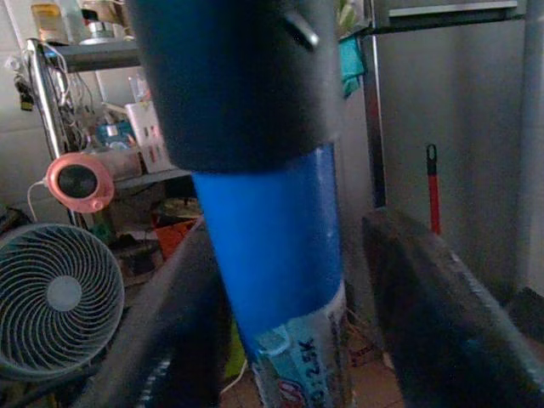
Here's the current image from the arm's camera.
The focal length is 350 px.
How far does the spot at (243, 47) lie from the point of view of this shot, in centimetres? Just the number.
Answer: 5.1
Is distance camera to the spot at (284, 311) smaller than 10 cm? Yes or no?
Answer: yes
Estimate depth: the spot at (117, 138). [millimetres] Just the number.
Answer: 1078
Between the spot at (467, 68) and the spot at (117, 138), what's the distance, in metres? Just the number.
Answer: 1.043
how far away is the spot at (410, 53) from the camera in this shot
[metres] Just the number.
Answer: 0.873
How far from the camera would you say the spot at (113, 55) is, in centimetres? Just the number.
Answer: 100.7
